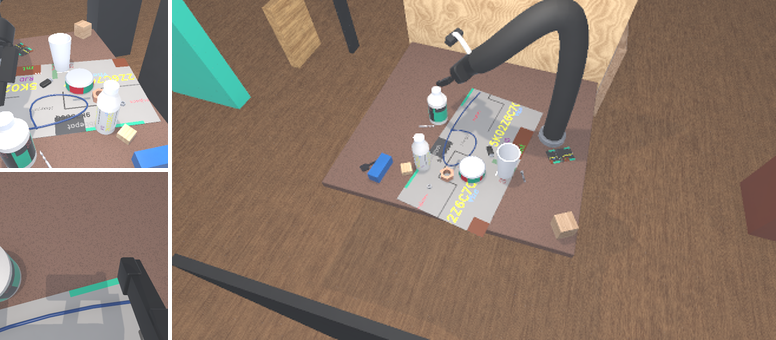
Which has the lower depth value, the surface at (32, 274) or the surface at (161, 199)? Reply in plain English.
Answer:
The surface at (32, 274) is the nearer one.
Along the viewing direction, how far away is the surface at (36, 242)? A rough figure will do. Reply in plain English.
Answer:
I'd say 11 inches.
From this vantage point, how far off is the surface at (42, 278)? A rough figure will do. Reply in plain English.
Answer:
It's roughly 11 inches from the lens.
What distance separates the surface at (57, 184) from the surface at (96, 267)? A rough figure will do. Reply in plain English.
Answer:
That's roughly 5 inches.
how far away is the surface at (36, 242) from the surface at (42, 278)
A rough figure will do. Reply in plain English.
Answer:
Looks like 2 inches.
